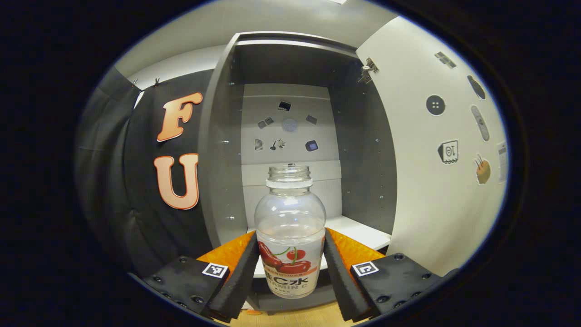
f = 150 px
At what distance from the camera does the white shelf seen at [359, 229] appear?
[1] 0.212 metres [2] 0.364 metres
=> [2]
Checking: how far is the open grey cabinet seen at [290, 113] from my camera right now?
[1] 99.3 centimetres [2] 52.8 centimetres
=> [2]
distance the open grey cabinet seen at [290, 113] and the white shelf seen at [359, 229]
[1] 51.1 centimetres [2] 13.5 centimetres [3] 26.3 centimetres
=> [1]
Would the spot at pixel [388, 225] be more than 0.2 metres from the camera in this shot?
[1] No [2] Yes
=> [2]
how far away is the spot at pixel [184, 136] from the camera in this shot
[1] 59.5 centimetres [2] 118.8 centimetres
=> [1]
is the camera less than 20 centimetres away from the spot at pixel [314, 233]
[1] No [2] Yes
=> [2]
